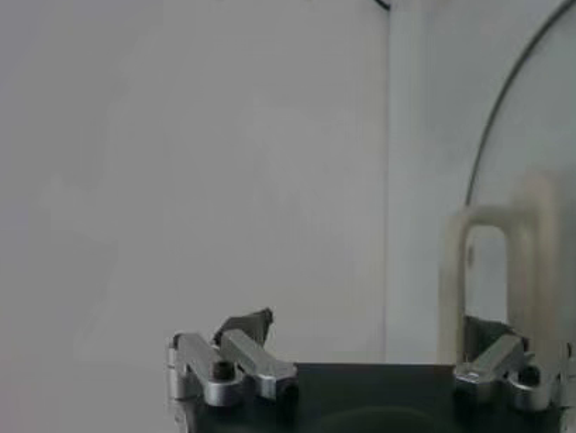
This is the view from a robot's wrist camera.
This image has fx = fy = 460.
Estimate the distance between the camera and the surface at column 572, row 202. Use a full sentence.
The image puts the surface at column 572, row 202 at a depth of 21.4 centimetres.
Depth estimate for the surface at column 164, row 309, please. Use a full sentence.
The depth of the surface at column 164, row 309 is 57.7 centimetres.
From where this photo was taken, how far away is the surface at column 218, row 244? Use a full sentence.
Measured from the camera, the surface at column 218, row 244 is 58.3 centimetres away.
